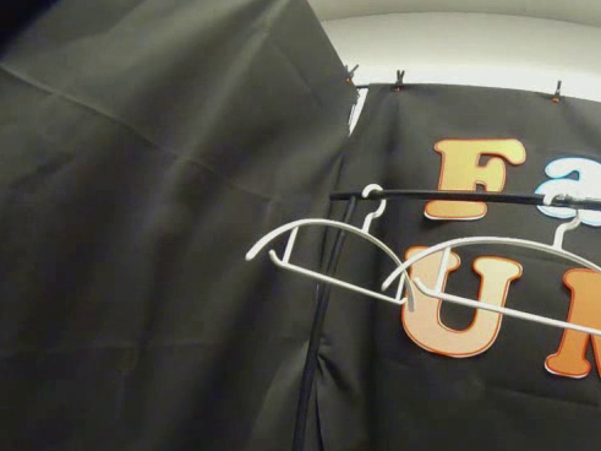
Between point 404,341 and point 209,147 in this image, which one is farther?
point 404,341

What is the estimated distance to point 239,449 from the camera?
2.703ft

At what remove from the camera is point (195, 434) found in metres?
0.729

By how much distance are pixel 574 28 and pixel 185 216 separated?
7.365 feet

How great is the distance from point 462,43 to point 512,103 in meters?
1.132

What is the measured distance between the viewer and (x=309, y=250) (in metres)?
1.174

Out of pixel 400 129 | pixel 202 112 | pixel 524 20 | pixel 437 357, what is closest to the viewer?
pixel 202 112

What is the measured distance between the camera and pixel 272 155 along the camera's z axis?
1.015m

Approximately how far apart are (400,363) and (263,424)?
424 mm

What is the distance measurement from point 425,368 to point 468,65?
5.819ft

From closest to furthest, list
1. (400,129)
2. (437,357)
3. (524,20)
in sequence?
(437,357) < (400,129) < (524,20)

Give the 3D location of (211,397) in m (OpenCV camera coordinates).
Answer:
(-0.233, 0.397, 0.793)

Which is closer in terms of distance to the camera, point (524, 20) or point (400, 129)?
point (400, 129)

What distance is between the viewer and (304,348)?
105.9 centimetres

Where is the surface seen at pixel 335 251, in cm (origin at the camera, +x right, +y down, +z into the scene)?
(6.1, 5.1, 66.5)

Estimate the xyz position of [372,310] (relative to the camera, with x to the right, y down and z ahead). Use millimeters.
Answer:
(206, 278, 1094)

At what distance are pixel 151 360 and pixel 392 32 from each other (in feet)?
7.423

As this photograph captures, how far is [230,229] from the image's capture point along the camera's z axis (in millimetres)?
902

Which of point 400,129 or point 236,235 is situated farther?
point 400,129

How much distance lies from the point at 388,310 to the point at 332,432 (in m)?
0.434

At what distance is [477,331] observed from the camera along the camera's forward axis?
863 millimetres

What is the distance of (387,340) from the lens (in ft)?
3.374

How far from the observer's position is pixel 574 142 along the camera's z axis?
92.4 cm
